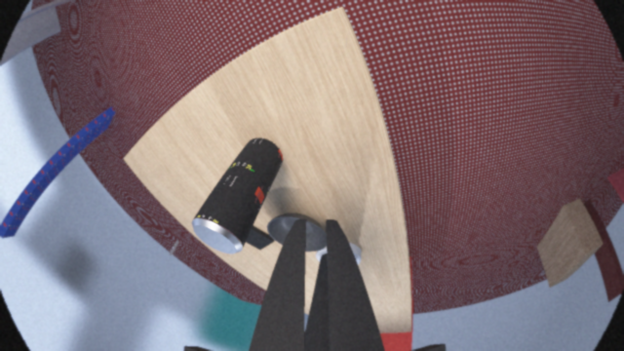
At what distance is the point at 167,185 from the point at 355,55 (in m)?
0.440

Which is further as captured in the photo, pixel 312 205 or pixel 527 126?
pixel 527 126

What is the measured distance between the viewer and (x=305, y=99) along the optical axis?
204 millimetres

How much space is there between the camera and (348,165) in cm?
24.9

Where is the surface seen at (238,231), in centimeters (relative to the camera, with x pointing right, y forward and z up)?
(-6.2, 16.1, -4.7)

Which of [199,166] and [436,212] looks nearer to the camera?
[199,166]

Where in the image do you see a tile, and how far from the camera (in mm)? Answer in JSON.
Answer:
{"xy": [258, 238], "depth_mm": 405}

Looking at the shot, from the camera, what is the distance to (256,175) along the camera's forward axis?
0.202 metres

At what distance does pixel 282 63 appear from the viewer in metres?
0.182

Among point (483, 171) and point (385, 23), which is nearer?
point (385, 23)

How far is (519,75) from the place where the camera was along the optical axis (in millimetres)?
544

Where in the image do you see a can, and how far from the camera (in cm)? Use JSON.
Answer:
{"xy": [238, 197], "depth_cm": 17.5}

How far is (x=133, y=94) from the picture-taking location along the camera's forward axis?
3.467 feet

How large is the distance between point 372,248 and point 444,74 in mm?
809

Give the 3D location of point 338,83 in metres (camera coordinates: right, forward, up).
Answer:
(0.026, 0.186, 0.089)

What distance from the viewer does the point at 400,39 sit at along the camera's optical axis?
65.5 centimetres

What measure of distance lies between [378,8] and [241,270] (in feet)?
3.614

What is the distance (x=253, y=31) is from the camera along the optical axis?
740 mm

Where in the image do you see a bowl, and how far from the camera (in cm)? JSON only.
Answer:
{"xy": [312, 232], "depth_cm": 35.7}

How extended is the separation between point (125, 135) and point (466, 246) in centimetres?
336.6
